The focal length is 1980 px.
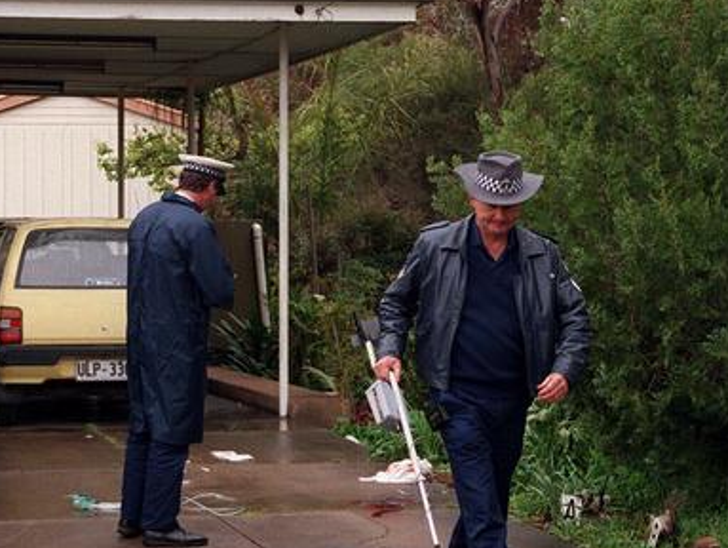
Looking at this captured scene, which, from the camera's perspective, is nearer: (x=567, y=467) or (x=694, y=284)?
(x=694, y=284)

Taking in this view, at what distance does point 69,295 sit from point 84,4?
2.13 meters

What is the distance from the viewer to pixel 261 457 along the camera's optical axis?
503 inches

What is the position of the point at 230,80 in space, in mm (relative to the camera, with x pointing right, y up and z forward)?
(-1362, 1975, 20235)

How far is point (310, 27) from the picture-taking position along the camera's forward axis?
49.5ft

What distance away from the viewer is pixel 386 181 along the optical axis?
27.2m

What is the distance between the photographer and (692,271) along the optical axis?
8889 mm

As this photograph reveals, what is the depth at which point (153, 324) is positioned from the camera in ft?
30.9

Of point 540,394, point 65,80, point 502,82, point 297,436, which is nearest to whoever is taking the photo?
point 540,394

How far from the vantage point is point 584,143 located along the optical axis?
9.33 metres

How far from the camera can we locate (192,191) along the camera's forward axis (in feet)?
31.5

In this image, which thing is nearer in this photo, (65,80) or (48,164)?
(65,80)

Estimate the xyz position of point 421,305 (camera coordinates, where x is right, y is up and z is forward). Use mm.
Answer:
(220, -121, 7646)

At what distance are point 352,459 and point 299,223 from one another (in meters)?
9.09

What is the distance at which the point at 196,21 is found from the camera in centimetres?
1448

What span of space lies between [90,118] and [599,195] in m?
27.8

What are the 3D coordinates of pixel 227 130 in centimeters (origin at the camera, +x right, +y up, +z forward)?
(-185, 194, 2669)

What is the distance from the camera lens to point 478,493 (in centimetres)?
739

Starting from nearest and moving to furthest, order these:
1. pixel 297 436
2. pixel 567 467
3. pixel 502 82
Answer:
pixel 567 467 < pixel 297 436 < pixel 502 82

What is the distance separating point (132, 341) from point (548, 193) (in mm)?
2163

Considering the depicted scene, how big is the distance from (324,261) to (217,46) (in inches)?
231

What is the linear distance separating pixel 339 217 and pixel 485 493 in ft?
50.2

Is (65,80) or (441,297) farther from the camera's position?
(65,80)
